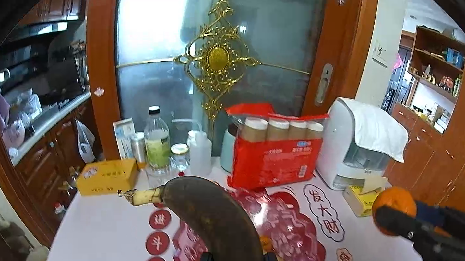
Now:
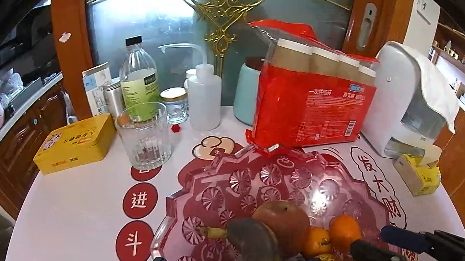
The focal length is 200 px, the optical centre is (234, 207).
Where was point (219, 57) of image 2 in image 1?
[211, 120]
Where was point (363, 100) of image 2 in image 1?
[311, 150]
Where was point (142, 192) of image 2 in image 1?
[161, 214]
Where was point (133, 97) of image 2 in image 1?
[153, 151]
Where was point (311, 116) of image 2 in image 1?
[268, 167]
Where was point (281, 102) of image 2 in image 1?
[247, 161]
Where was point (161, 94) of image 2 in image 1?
[172, 149]
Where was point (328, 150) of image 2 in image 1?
[285, 188]
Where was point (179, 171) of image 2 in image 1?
hidden
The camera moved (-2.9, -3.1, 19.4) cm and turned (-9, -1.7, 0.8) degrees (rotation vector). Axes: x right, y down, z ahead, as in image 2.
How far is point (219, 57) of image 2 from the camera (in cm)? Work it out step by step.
In image 1: (211, 120)
Lens distortion: too large to triangulate
Depth ≈ 36.3 cm
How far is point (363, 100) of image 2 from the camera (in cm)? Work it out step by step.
In image 1: (311, 150)
Lens distortion: too large to triangulate
Depth ≈ 30.5 cm
